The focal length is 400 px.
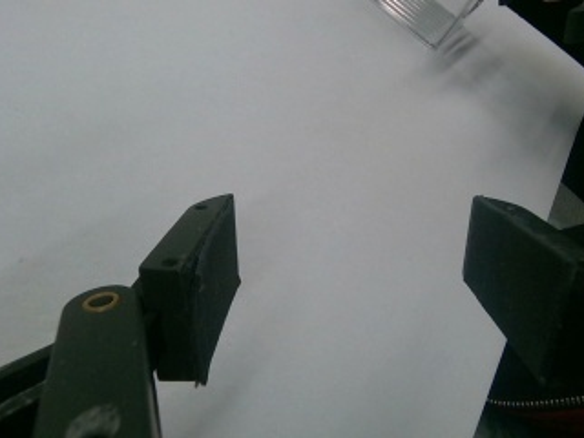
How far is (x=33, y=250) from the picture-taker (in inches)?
6.05

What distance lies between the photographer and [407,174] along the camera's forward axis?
25.5 centimetres

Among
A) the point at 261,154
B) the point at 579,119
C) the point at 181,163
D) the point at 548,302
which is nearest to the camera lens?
the point at 548,302

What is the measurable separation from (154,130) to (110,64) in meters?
0.048

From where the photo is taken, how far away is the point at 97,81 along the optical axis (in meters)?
0.205

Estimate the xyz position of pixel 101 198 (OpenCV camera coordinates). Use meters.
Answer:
(-0.082, -0.009, 0.174)

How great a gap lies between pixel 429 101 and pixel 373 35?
0.250 ft

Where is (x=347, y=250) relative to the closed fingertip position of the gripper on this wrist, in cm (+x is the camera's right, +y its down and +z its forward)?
(1.4, 1.5, 9.5)

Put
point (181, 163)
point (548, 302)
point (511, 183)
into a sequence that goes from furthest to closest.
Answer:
point (511, 183) → point (181, 163) → point (548, 302)

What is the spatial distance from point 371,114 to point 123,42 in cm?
15.9

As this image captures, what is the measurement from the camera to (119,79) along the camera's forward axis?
0.211 m

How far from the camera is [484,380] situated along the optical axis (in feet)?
0.638

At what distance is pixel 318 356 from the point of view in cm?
17.1

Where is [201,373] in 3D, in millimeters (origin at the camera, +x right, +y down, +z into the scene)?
(-18, 30, 78)

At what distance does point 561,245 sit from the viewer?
2.95 inches

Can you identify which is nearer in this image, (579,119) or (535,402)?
(535,402)

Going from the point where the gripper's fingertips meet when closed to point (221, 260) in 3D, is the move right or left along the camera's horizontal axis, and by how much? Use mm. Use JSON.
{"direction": "left", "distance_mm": 32}

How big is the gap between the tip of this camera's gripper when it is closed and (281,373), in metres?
0.082

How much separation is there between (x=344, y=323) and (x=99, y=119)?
0.151m

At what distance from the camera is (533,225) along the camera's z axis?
8.3cm

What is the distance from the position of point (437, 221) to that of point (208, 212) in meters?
0.185

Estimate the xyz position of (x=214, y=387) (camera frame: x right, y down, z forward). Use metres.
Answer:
(-0.029, 0.064, 0.151)

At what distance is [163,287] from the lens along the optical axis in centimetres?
7.1

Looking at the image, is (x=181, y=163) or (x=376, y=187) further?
(x=376, y=187)

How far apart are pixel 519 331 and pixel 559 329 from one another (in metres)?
0.012

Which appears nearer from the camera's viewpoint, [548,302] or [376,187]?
[548,302]

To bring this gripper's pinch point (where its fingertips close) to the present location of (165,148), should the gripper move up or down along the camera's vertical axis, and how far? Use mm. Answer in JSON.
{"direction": "up", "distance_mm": 37}
